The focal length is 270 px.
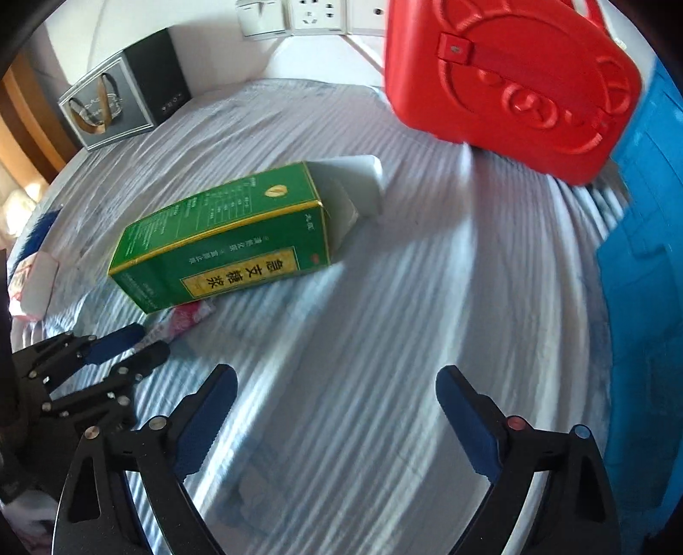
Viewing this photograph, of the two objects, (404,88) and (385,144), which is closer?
(404,88)

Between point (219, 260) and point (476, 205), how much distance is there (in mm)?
210

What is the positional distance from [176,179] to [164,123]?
0.194 m

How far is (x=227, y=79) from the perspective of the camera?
32.8 cm

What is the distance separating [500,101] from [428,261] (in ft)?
0.575

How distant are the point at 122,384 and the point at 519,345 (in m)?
0.256

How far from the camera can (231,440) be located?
134 mm

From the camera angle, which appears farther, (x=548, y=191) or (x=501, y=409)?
(x=548, y=191)

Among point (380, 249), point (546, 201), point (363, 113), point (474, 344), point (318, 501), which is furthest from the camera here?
point (363, 113)

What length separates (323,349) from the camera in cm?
16.1

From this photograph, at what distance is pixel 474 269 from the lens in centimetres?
18.2

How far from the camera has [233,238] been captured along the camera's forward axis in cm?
13.8

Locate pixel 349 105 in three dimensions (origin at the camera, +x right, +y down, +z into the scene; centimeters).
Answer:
(1.2, -22.1, 28.8)

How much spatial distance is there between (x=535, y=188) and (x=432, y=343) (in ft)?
0.727

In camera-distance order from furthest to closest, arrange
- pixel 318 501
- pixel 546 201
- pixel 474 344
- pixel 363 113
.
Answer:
1. pixel 363 113
2. pixel 546 201
3. pixel 474 344
4. pixel 318 501

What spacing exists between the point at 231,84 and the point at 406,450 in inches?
21.11

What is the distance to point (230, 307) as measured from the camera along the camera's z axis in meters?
0.174

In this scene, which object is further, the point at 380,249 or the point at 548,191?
the point at 548,191

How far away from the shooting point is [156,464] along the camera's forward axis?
0.146ft

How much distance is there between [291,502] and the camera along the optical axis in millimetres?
117

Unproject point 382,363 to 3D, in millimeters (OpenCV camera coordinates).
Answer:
(25, 53, 156)

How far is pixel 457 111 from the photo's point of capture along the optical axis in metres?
0.201

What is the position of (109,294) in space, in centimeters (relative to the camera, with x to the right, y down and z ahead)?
(-22.1, 1.3, 18.1)
